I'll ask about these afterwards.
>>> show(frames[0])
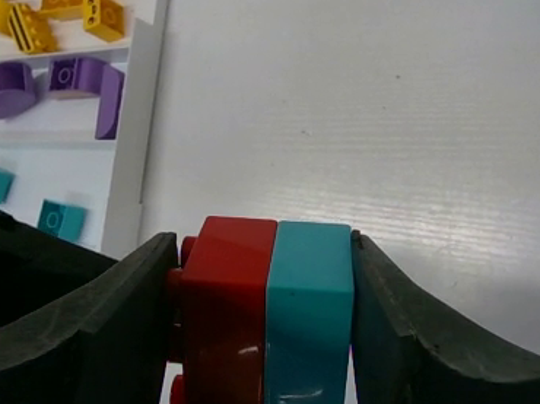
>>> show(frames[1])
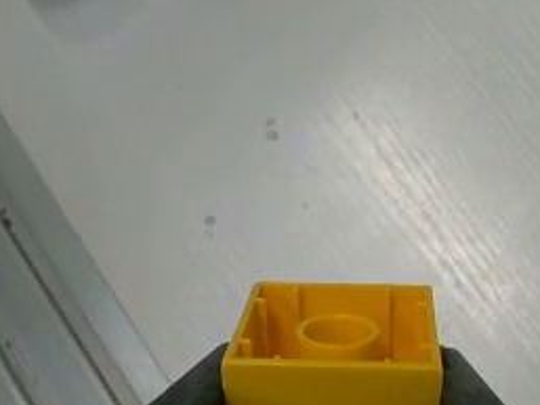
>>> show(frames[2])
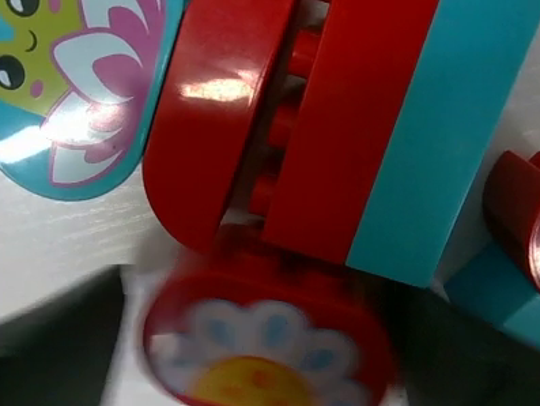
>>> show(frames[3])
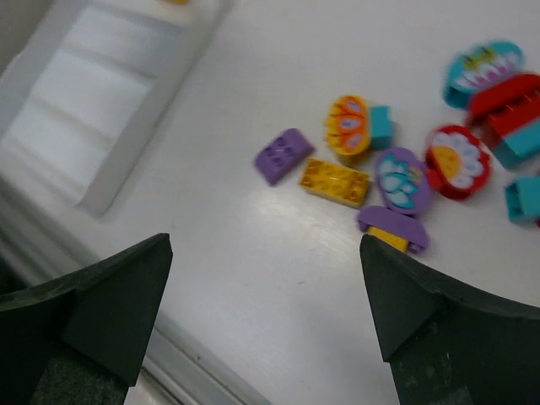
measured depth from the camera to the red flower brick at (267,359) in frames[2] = 12.4 centimeters
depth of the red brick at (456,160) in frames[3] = 27.8 centimeters
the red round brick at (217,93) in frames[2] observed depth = 10.6 centimeters
